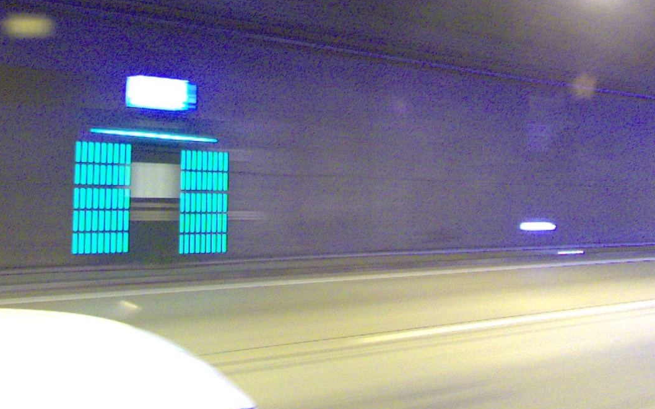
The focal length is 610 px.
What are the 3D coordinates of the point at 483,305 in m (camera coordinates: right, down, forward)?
(1.96, 1.23, 7.95)

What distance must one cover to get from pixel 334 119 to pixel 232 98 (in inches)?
90.3

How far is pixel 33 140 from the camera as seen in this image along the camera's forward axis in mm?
9281

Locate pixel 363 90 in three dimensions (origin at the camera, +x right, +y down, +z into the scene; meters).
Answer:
(0.75, -2.33, 12.90)

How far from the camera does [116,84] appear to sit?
10.0 meters

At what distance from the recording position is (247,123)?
1139 cm

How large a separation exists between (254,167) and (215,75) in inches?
71.2

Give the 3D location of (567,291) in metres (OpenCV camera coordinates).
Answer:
(3.53, 1.23, 9.32)

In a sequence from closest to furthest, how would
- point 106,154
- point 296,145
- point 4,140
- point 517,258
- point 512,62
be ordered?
1. point 4,140
2. point 106,154
3. point 296,145
4. point 517,258
5. point 512,62

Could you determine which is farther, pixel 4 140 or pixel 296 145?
pixel 296 145

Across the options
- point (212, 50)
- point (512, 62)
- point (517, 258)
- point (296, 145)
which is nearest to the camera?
point (212, 50)

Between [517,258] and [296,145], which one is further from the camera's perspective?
[517,258]

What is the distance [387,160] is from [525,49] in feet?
14.5

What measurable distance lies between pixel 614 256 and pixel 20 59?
12.8 metres

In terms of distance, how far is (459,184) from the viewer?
14.4 meters

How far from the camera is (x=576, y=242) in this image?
1600 centimetres

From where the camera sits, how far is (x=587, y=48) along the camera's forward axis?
49.1ft

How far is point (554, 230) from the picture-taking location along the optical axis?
16.4 m

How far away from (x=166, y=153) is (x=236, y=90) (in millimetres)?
1757

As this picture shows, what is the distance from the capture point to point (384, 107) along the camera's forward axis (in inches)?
522

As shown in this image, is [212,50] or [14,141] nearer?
[14,141]

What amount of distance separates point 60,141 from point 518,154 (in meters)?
10.9

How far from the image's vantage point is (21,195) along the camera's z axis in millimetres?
9165
